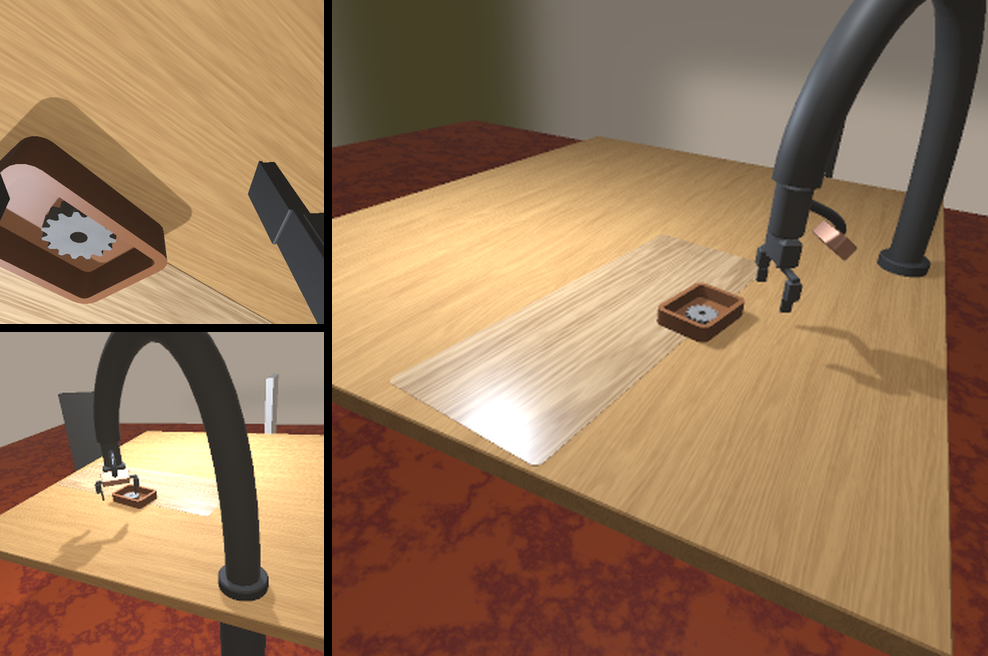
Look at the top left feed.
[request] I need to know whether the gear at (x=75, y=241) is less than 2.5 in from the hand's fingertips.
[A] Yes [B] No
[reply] [B]
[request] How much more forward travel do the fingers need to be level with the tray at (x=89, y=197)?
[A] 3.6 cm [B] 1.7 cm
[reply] [A]
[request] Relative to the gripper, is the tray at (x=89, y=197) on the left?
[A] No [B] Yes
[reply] [B]
